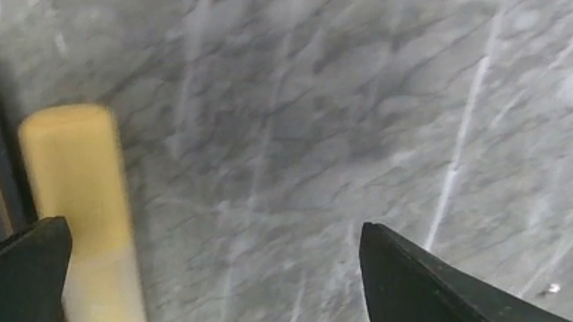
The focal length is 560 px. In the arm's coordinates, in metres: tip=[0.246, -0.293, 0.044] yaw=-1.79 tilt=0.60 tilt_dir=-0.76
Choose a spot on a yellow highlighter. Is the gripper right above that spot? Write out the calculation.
Yellow highlighter: at (71, 145)
Where the gripper would land: (183, 186)
Gap right in the picture ~ -0.034 m
Gap up in the picture ~ 0.022 m
Picture right, in the arm's axes = (cos(yaw), sin(yaw)) = (cos(-1.79), sin(-1.79)) = (-0.217, -0.976)
Picture up, in the arm's axes = (-sin(yaw), cos(yaw)) = (0.976, -0.217)
Move = gap right * picture right + gap up * picture up = -0.034 * (-0.217, -0.976) + 0.022 * (0.976, -0.217) = (0.029, 0.028) m
Goal = tip + move = (0.246, -0.293) + (0.029, 0.028) = (0.275, -0.265) m
Length of the move = sqrt(0.029**2 + 0.028**2) = 0.040 m
Lined up (within 0.02 m)? 0.040 >= 0.02, so no
